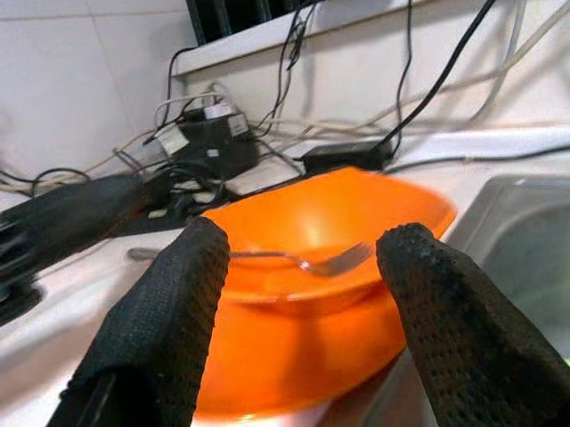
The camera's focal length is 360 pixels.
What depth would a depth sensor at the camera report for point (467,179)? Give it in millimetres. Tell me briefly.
416 mm from the camera.
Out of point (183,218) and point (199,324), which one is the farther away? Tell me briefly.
Point (183,218) sits farther back.
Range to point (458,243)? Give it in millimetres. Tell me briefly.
It's roughly 304 mm from the lens.
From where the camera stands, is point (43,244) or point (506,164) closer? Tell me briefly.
Point (43,244) is nearer the lens.
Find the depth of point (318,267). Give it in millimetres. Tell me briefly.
Roughly 294 mm.
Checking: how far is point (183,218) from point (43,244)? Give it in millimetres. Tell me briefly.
Roughly 351 mm.
